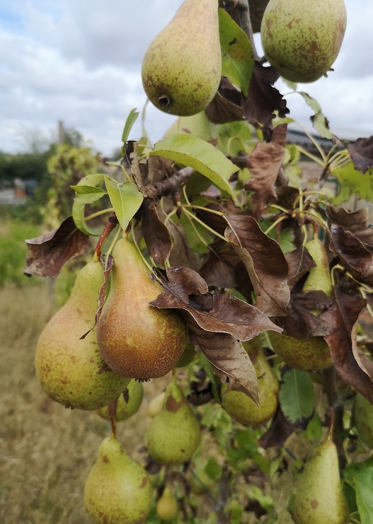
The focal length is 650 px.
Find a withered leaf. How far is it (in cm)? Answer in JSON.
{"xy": [260, 263], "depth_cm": 44.1}
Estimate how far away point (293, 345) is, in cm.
47.7
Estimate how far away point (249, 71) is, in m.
0.500
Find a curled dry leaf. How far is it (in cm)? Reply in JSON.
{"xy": [54, 249], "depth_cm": 48.1}
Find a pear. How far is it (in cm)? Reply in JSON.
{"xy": [75, 355], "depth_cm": 42.0}
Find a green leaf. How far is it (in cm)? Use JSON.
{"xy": [235, 52], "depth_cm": 49.3}
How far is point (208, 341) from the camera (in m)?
0.393
